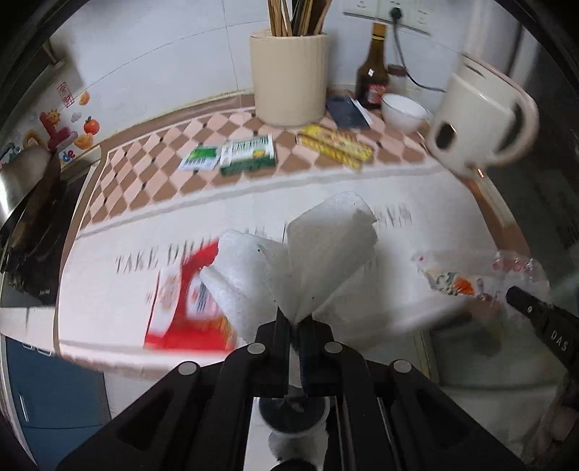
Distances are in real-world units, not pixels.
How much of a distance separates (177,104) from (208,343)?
0.571 meters

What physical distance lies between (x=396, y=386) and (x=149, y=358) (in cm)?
30.0

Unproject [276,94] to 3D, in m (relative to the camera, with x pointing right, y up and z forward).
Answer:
(-0.028, 0.286, 0.353)

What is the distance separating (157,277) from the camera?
0.277 meters

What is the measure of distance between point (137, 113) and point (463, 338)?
1.335 m

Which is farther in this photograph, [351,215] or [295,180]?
[295,180]

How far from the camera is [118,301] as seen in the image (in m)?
0.258

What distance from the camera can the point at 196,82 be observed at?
40.5 centimetres

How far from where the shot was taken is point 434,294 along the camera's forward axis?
25.1 centimetres

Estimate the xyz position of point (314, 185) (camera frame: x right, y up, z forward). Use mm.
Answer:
(37, 93, 342)

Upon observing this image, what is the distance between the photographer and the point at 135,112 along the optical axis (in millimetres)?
412

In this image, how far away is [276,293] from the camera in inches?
4.33

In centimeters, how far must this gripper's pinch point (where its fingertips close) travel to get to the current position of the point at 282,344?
5.0

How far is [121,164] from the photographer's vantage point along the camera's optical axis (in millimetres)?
420

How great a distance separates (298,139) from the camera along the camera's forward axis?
399mm

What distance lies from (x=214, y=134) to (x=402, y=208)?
0.413 metres

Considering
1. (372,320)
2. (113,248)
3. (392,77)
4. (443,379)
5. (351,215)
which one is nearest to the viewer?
(351,215)

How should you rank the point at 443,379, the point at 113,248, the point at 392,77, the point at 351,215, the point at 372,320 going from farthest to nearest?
the point at 443,379 > the point at 392,77 > the point at 113,248 > the point at 372,320 > the point at 351,215

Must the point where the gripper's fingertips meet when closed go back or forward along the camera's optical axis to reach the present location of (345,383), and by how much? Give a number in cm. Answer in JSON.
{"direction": "back", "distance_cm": 7.4}

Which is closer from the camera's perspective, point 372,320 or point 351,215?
point 351,215

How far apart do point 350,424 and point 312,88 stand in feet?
1.559

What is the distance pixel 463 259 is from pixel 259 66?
48.2 cm

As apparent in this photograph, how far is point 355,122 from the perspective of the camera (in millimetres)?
423

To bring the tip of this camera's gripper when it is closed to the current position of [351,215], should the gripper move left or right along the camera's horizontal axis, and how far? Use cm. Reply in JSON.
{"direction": "right", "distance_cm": 3.7}

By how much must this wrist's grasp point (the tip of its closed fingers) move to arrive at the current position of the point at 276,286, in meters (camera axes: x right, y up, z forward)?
(-0.007, 0.013, -0.018)

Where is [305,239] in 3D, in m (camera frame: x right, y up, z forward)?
(0.008, 0.003, 0.125)

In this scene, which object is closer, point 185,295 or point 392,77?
point 185,295
